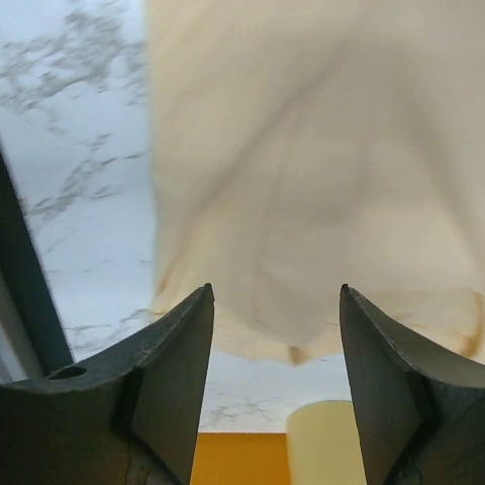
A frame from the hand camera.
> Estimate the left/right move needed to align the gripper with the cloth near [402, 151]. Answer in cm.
6.3 right
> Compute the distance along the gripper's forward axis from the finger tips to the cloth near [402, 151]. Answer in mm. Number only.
80
